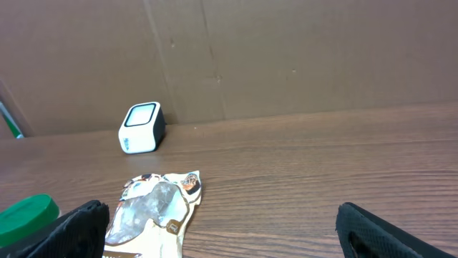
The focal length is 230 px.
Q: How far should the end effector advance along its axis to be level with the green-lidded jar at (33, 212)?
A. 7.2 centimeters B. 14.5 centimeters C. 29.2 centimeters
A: B
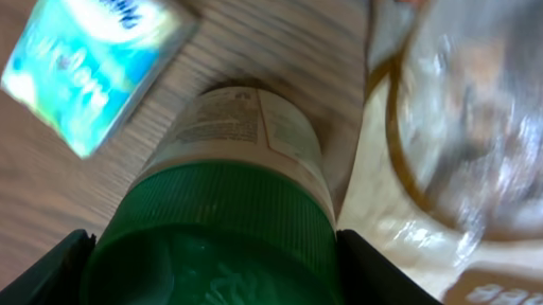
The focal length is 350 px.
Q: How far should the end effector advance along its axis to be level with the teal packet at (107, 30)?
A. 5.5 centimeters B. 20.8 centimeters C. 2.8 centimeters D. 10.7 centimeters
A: A
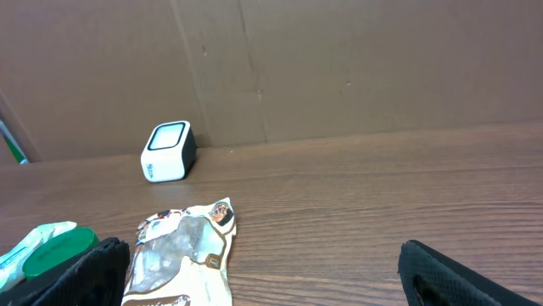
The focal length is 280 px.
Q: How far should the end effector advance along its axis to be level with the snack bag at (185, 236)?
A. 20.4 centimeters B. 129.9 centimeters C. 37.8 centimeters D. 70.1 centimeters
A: A
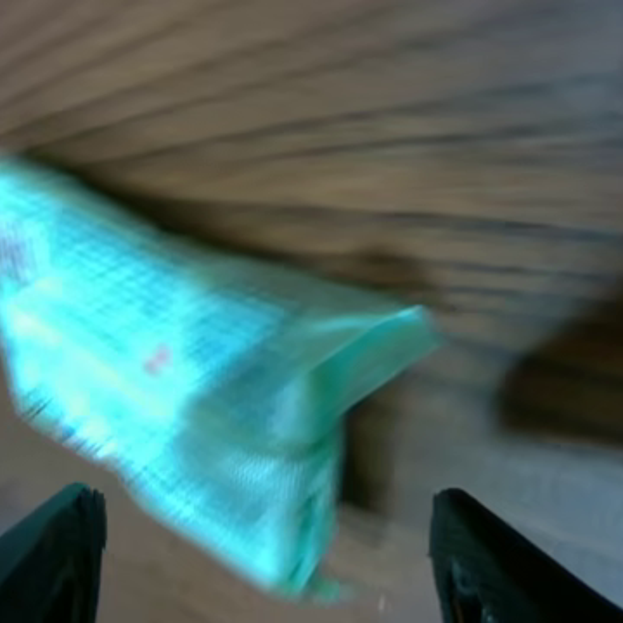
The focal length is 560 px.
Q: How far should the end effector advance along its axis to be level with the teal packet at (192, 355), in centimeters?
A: 2.2 centimeters.
